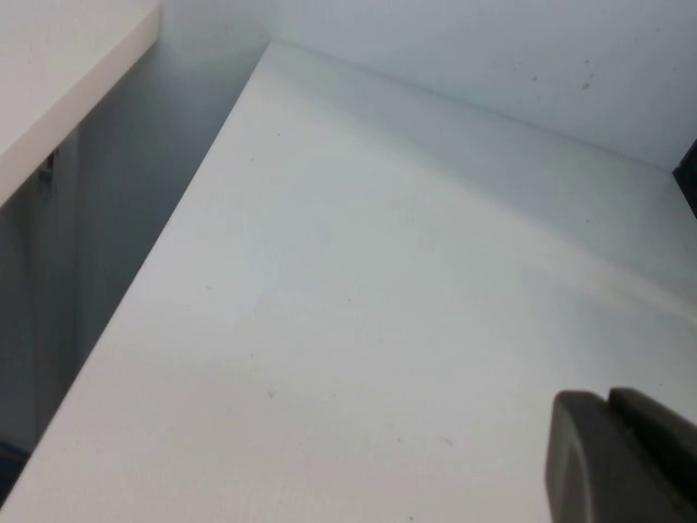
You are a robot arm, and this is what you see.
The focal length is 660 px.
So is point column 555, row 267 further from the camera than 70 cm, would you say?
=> No
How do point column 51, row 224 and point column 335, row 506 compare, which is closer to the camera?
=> Point column 335, row 506
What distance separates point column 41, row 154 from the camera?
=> About 37.9 cm
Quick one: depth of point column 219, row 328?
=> About 27.6 cm
